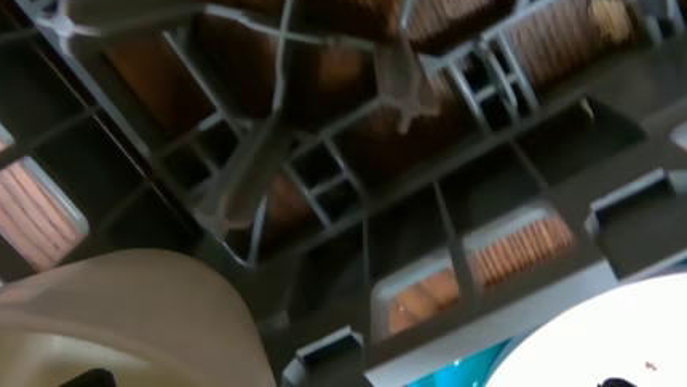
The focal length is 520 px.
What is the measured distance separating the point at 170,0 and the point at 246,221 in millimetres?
73

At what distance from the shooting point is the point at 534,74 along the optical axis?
197 mm

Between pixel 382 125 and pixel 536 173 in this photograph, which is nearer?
pixel 536 173

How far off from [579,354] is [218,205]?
0.192m

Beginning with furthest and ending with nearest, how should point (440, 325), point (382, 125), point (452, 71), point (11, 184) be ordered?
1. point (11, 184)
2. point (382, 125)
3. point (452, 71)
4. point (440, 325)

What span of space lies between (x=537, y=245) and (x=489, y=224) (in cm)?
8.1

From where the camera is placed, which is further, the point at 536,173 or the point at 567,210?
the point at 536,173

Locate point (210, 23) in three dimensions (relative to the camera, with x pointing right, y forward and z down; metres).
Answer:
(-0.049, 0.197, -0.063)

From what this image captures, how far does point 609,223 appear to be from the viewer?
134 mm

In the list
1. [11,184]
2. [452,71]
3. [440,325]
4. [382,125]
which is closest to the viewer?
[440,325]

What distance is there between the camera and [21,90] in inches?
6.81

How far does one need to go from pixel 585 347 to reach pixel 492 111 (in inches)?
5.02

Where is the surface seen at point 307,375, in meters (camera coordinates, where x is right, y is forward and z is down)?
(-0.011, 0.157, 0.056)

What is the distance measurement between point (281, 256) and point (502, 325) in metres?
0.114

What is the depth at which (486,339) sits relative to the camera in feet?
0.417

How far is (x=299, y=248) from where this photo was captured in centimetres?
21.8

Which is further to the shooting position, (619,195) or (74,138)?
(74,138)

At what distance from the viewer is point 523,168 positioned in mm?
173

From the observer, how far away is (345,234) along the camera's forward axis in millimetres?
212

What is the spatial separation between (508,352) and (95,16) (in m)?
0.203

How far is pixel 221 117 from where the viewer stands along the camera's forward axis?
0.662 feet

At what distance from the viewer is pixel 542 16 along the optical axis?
187 mm

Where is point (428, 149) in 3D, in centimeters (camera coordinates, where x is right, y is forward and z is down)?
(3.4, 20.9, -1.7)
